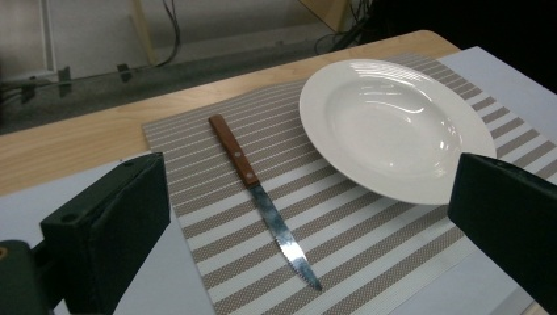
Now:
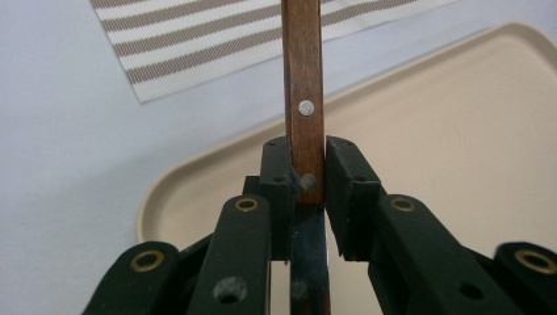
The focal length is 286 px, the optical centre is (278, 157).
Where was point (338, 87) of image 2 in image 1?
out of view
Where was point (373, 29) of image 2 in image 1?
[454, 265]
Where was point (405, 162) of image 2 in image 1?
out of view
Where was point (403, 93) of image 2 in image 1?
out of view
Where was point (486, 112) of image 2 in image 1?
out of view
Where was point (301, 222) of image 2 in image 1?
out of view
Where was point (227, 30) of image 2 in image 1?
[322, 295]
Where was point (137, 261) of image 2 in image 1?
on the gripper
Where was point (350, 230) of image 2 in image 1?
out of view
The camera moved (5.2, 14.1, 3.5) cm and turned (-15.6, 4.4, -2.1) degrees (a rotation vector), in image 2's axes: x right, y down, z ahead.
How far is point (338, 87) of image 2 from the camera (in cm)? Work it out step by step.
Match in image 1: out of view, so can't triangulate
Depth by eye ≈ 21.5 cm
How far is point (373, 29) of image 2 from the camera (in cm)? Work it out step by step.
Match in image 1: (454, 265)
Lens distortion: small
Corrected for the turn = (454, 265) rotated by (15.6, -4.4, 2.1) degrees = (413, 185)
Disparity in y = 185 − 29 = 156 px
Pixels from centre = 185 − 157 = 28 px
Depth = (focal length × move down − pixels from centre × move ahead) ÷ disparity = (286 × 14.1 − 28 × 3.5) ÷ 156 = (4032.6 − 98) ÷ 156 = 3934.6 ÷ 156 = 25.2 cm
